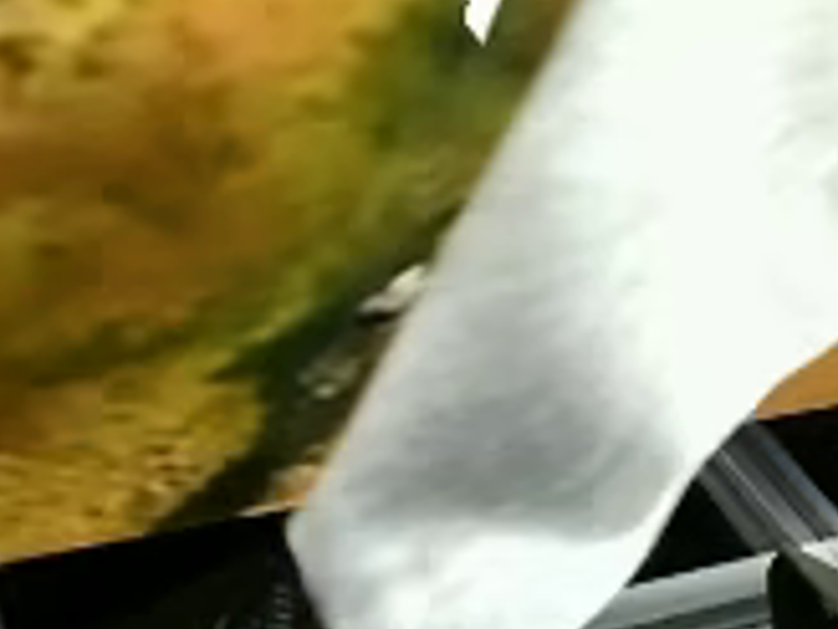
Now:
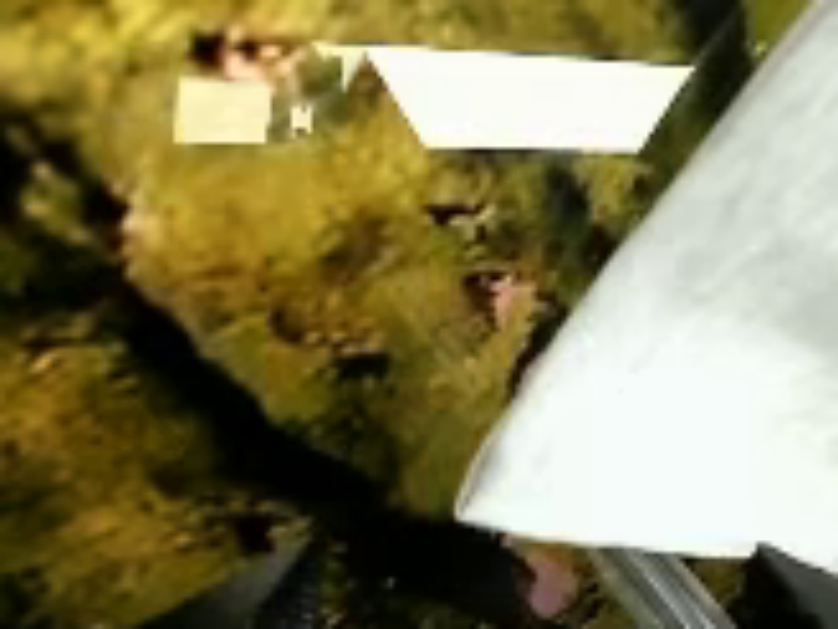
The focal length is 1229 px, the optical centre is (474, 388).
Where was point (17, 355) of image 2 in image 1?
out of view
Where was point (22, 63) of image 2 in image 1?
out of view
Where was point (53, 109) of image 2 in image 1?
out of view
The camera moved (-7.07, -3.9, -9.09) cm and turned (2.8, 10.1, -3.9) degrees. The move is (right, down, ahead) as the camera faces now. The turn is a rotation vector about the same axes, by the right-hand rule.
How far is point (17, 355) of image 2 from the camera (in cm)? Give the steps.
Same point in image 1: out of view, so can't triangulate
Depth ≈ 16.5 cm
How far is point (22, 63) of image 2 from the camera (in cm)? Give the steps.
Same point in image 1: out of view, so can't triangulate
Depth ≈ 14.4 cm
